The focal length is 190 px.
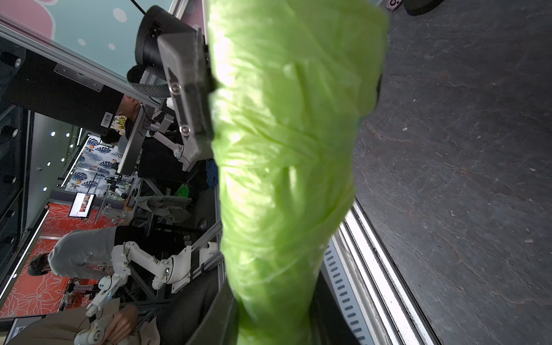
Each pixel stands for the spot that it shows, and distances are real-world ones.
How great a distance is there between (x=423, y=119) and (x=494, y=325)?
30.4 cm

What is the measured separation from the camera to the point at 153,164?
5.001 ft

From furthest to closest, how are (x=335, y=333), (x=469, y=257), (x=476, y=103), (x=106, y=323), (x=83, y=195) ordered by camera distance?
(x=83, y=195) → (x=106, y=323) → (x=476, y=103) → (x=469, y=257) → (x=335, y=333)

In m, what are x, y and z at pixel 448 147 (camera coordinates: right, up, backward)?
(0.308, 0.031, -0.336)

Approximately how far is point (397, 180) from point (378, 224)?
0.089 metres

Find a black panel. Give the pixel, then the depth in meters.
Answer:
(54, 90), 0.573 meters

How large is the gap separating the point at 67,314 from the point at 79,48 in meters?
0.984

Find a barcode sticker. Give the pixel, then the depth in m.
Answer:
[108, 118], 0.658 m

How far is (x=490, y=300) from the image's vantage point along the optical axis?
25.7 cm

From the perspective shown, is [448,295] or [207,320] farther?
[448,295]

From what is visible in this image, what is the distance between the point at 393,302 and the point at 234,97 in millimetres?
424

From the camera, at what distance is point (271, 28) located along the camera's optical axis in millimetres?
49

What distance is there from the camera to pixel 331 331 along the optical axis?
6.3cm

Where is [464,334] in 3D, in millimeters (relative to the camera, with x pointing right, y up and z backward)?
(265, -215, -265)

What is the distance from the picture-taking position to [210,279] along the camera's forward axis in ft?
2.578

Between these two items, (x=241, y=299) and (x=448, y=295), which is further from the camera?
(x=448, y=295)

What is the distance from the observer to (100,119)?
0.641m

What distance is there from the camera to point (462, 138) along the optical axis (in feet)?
1.066

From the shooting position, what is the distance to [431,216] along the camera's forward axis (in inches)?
12.85
